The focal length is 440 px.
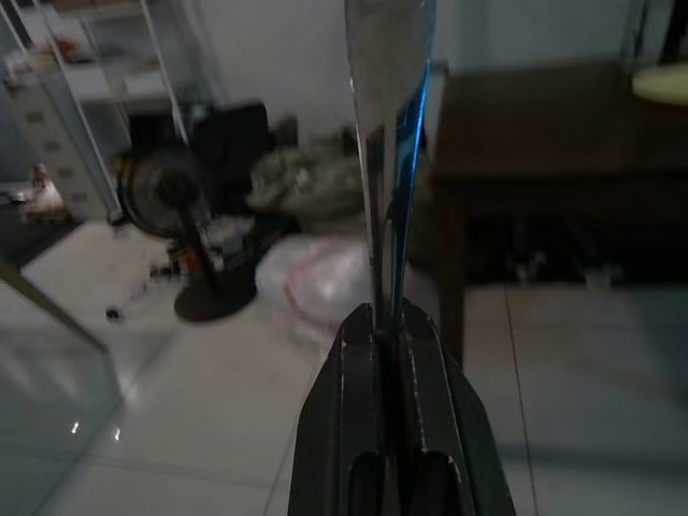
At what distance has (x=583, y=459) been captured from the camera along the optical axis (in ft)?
2.838

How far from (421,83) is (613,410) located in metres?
1.074

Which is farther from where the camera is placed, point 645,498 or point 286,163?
point 286,163

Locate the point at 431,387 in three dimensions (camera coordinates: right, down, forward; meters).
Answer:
(0.014, 0.022, 0.075)

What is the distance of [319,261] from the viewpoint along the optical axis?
1119mm

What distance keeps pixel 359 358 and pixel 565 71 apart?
96.2 cm

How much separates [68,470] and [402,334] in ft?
4.141

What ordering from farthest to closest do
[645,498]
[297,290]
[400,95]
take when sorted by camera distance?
1. [297,290]
2. [645,498]
3. [400,95]

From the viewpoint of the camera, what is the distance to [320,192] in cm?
114.0

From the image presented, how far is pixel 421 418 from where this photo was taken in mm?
69

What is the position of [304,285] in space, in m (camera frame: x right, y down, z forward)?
(-0.112, 0.066, 1.087)

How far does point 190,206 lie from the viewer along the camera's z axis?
126.7 centimetres

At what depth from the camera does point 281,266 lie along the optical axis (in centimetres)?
117.9

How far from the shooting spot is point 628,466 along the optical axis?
845 millimetres

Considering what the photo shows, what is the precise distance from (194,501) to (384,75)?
1.042 metres

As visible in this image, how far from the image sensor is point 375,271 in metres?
0.080

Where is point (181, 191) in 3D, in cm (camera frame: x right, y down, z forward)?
(-48.1, -19.0, 124.7)

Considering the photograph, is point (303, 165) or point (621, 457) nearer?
point (621, 457)

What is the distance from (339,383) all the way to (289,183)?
1.151 meters

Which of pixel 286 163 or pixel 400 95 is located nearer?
pixel 400 95

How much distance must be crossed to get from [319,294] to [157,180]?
1.920 feet

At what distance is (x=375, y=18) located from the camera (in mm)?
79

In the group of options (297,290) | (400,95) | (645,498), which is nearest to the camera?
(400,95)
